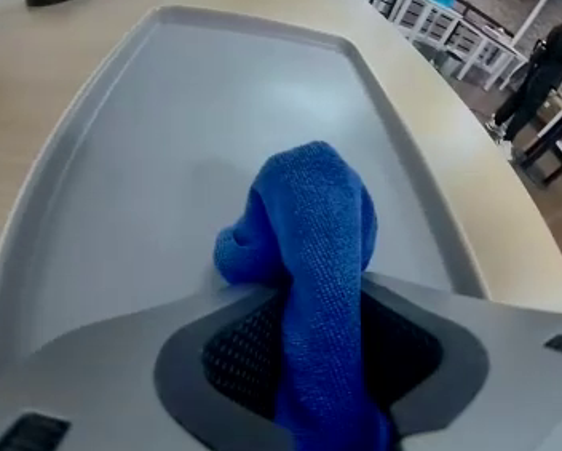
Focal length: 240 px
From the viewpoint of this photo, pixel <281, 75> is 8 in away.
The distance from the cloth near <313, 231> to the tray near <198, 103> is 6 in.
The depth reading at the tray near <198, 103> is 7 in.
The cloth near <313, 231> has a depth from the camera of 4 in.
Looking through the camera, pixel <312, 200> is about 4 in away.
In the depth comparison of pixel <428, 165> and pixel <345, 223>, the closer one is pixel <345, 223>.
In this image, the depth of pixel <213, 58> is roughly 8 in.
